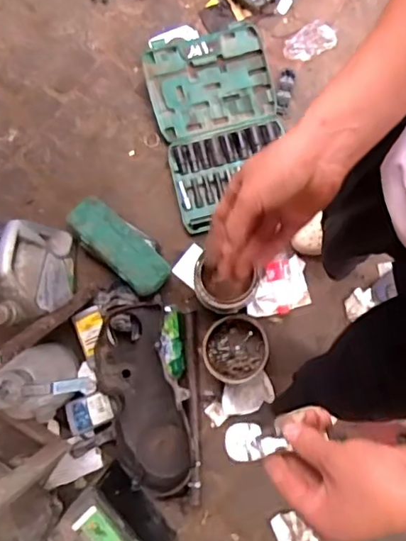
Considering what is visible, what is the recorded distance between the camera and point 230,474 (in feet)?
4.380

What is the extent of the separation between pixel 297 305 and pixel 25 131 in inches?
33.04

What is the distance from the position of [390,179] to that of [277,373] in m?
0.993

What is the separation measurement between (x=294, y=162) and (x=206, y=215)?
3.219ft

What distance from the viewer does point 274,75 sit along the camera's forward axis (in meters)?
1.333

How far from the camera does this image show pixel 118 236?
1282 millimetres

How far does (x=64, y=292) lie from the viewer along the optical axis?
4.209 ft

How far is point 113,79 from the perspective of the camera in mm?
1380

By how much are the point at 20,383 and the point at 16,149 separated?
1.957 ft

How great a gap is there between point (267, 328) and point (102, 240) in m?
0.462

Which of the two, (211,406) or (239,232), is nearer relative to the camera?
(239,232)

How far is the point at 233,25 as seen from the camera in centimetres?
126.2

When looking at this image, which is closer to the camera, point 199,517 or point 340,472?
point 340,472

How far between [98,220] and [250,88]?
516mm

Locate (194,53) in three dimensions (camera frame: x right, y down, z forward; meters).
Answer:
(-0.026, -0.563, 1.294)

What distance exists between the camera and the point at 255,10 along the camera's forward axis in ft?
4.477

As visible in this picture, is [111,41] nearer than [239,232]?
No

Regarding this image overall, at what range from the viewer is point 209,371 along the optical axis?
1.333 meters

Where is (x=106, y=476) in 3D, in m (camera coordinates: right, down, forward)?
(-0.205, 0.441, 1.325)

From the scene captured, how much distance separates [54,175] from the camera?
4.532 ft

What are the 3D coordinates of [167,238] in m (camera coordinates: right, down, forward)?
(-0.092, -0.092, 1.423)
